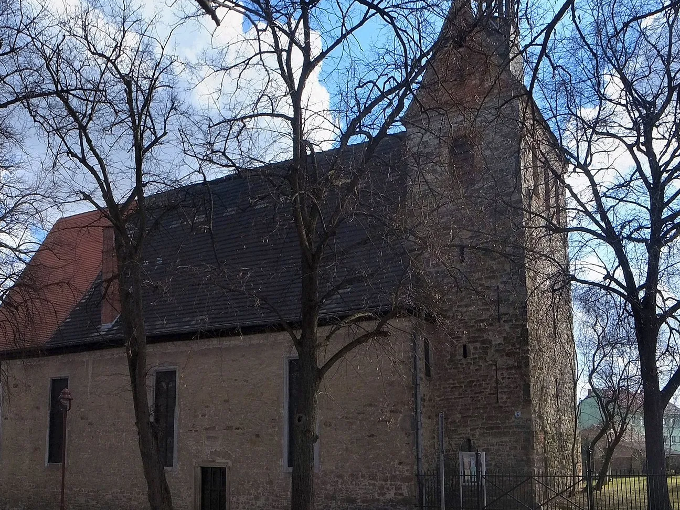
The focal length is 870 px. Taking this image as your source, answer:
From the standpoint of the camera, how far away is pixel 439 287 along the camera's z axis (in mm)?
18941

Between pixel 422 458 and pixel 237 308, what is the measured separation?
6.17 m

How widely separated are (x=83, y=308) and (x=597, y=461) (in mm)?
23026

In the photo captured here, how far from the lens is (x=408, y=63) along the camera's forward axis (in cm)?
761

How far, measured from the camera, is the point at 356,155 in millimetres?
18749

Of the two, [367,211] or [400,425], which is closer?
[367,211]

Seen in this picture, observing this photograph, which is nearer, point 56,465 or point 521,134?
point 521,134

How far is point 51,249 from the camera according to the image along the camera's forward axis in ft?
61.7

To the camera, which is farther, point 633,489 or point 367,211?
point 633,489

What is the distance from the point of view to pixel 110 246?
25.1m

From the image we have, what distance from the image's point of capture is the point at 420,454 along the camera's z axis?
1989cm

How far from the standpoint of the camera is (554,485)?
67.3ft

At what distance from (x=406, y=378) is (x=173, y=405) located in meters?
7.29

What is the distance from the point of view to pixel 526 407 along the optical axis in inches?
829

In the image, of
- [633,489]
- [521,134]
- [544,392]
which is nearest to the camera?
[521,134]

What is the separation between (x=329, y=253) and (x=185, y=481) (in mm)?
9610

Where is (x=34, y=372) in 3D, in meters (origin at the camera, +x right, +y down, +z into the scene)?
(-9.64, 3.71, 27.21)

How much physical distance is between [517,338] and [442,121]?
9086mm

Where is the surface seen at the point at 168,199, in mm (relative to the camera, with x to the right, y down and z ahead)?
(-3768, -1217, 18931)

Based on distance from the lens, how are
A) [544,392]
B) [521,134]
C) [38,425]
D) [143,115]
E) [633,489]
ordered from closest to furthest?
[521,134] → [143,115] → [633,489] → [544,392] → [38,425]

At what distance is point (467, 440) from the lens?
2159 cm

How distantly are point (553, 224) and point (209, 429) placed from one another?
33.5ft

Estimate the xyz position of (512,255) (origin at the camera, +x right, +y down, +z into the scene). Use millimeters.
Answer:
(4037, -4, 20704)
